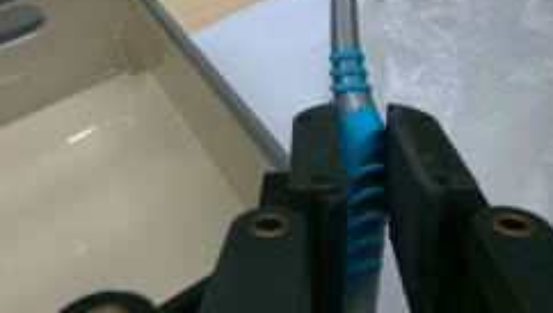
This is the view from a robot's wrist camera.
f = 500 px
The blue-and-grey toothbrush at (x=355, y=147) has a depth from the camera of 8.8 centimeters.
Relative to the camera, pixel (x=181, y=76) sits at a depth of 28.4 centimeters.
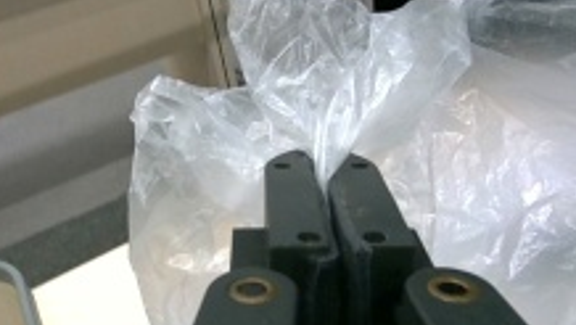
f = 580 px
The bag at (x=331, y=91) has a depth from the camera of 16.2 centimeters.
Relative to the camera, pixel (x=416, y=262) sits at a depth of 8.2 centimeters.
